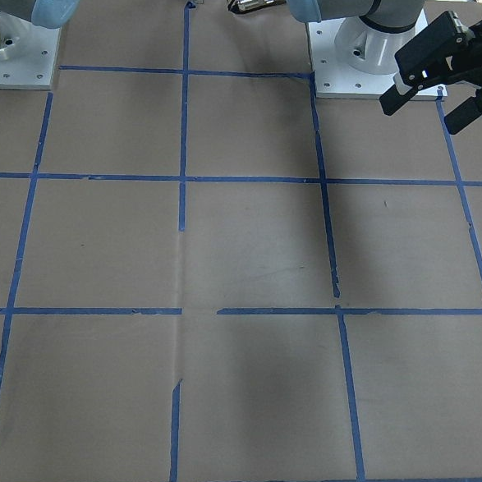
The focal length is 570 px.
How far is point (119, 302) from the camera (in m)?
0.858
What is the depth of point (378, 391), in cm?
80.6
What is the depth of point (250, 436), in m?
0.768
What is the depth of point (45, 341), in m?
0.825
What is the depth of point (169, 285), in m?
0.870
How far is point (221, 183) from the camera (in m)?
0.963
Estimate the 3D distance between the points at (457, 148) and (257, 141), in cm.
36.3
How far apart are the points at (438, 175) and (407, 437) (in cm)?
45.0
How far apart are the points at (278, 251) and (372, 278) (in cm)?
15.3
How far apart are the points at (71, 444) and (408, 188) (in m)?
0.667
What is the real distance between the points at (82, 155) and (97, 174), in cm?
5.2
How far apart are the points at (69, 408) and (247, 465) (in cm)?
25.1
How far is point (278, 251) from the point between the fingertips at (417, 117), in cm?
38.4
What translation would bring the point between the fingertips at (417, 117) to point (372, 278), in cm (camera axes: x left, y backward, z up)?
-4.0, -33.1, -19.1
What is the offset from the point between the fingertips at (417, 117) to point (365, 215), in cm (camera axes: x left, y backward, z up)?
-4.1, -37.8, -9.1
